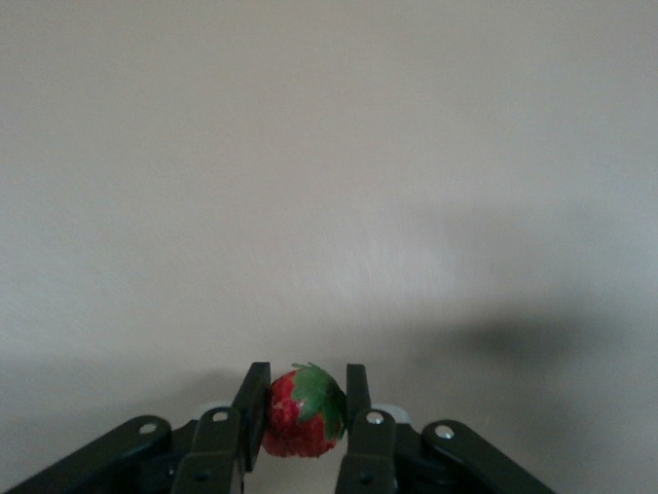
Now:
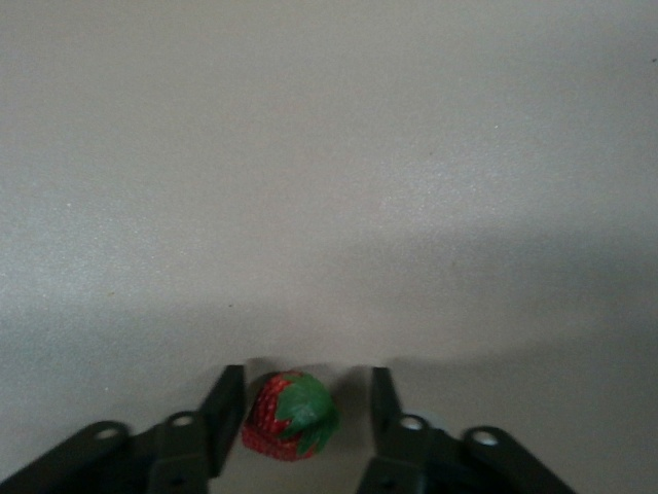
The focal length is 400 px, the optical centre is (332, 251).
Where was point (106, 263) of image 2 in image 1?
[18, 387]
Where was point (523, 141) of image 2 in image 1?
[395, 315]
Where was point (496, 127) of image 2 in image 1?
[375, 302]
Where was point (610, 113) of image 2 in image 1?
[461, 301]
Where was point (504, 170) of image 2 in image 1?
[378, 337]
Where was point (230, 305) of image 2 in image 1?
hidden
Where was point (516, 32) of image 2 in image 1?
[398, 231]
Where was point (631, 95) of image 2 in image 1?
[476, 289]
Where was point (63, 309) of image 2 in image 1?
out of view
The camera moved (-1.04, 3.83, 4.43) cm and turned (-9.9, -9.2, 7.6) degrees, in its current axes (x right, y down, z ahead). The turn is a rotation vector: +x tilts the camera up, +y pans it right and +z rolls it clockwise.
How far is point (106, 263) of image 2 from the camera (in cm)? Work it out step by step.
Match in image 1: (18, 387)
Lens distortion: small
Without the rotation = (18, 387) rotated by (9.9, 9.2, -7.6) degrees = (135, 335)
Disparity in y = 335 − 263 = 72 px
Pixels from centre = 335 − 251 = 84 px
Depth = (focal length × move down − pixels from centre × move ahead) ÷ disparity = (400 × 3.83 − 84 × 4.43) ÷ 72 = (1532 − 372.12) ÷ 72 = 1159.88 ÷ 72 = 16.1 cm
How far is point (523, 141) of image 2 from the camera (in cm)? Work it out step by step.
Match in image 1: (395, 315)
Lens distortion: small
Without the rotation = (395, 315) rotated by (9.9, 9.2, -7.6) degrees = (466, 233)
Disparity in y = 233 − 141 = 92 px
Pixels from centre = 233 − 251 = -18 px
Depth = (focal length × move down − pixels from centre × move ahead) ÷ disparity = (400 × 3.83 − (-18) × 4.43) ÷ 92 = (1532 − (-79.74)) ÷ 92 = 1611.74 ÷ 92 = 17.5 cm
